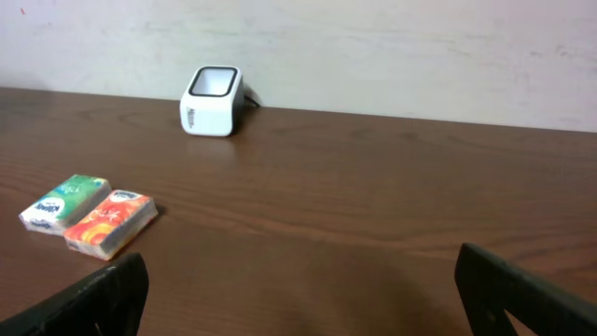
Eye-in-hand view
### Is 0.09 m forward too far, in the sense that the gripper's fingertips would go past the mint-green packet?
No

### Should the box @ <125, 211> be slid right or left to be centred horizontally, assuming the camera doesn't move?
Right

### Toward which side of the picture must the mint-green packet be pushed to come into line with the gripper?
Right

